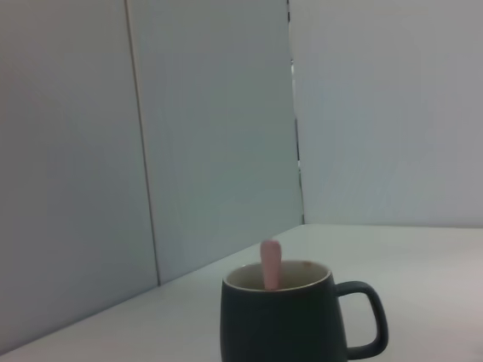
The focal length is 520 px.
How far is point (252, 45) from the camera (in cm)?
82.0
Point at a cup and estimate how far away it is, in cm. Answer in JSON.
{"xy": [287, 353], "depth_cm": 34.6}
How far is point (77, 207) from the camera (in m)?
0.574
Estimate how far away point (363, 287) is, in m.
0.375
